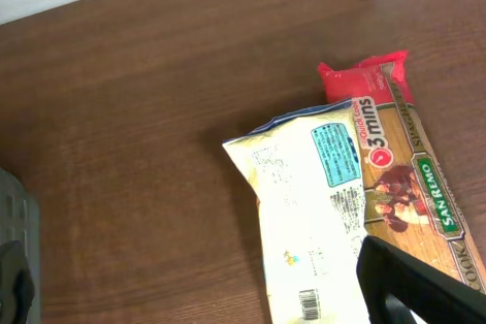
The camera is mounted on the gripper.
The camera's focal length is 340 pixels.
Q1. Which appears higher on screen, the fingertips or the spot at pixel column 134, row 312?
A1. The fingertips

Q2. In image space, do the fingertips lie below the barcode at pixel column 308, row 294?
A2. No

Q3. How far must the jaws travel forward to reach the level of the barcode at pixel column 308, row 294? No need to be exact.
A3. 14 cm

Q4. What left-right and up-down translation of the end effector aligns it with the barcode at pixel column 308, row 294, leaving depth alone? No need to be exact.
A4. Right 10 cm, then down 19 cm

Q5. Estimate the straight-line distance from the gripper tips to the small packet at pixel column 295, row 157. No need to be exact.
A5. 25 cm

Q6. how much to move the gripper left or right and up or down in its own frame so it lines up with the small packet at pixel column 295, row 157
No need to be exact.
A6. Right 10 cm, then down 9 cm

